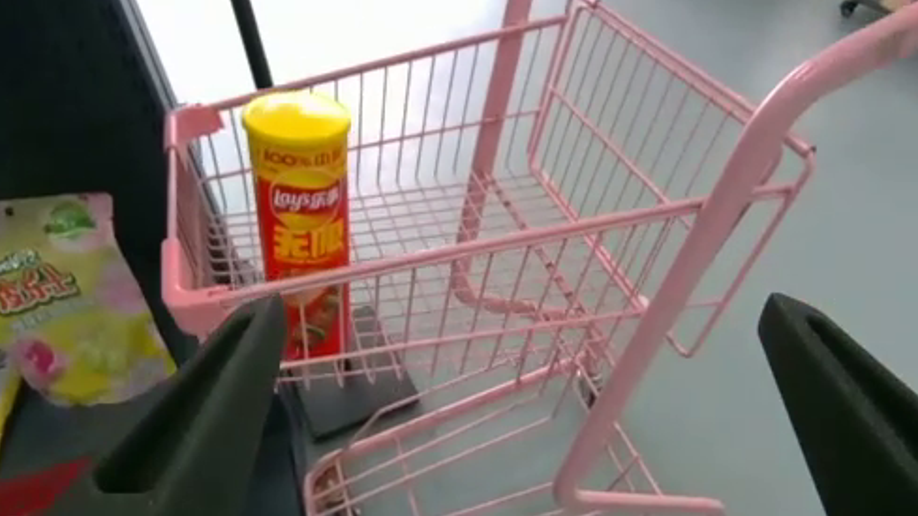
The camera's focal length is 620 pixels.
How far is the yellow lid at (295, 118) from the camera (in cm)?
40.0
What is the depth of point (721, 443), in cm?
121.4
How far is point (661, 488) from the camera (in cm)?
114.7
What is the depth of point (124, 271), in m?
0.555
